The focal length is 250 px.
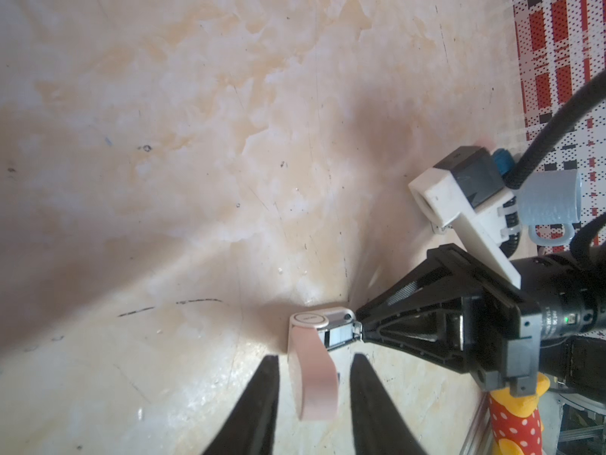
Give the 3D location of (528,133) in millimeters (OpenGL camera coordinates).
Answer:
(543, 212, -591)

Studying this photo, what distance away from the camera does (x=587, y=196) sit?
21.99 inches

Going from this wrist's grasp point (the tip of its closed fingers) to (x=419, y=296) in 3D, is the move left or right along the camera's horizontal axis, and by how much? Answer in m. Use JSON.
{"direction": "right", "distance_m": 0.082}

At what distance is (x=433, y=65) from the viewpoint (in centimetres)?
29.6

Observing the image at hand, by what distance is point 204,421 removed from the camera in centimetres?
14.6

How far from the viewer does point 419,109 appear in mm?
278

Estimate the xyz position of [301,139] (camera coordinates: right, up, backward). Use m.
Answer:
(-0.001, 0.059, -0.184)

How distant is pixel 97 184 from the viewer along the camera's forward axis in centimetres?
11.8

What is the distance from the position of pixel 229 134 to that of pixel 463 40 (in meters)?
0.380

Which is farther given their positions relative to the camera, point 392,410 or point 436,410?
point 436,410

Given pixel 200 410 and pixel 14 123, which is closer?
pixel 14 123

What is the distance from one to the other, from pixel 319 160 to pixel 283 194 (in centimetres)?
4.2

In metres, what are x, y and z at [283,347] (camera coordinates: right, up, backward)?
(-0.013, -0.076, -0.176)

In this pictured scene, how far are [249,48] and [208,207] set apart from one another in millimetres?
96

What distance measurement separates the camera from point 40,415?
109 mm

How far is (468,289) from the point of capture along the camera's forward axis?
6.59 inches

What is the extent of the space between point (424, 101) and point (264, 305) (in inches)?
10.56

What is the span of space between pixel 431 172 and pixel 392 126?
95 mm

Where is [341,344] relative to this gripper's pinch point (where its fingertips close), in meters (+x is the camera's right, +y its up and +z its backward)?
(0.025, -0.030, -0.092)

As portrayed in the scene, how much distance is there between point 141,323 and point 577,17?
0.820 m

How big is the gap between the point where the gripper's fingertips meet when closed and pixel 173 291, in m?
0.084

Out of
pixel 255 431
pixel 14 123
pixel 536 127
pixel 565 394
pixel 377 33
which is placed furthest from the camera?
pixel 536 127

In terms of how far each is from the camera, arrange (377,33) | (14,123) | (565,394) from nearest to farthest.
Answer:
1. (14,123)
2. (377,33)
3. (565,394)

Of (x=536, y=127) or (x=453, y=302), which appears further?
(x=536, y=127)

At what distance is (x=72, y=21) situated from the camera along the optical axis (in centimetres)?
11.3

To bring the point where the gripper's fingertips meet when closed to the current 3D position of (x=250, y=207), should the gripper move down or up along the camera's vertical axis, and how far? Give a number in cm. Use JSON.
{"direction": "up", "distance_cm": 6.2}

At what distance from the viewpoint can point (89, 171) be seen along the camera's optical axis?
11.7 centimetres
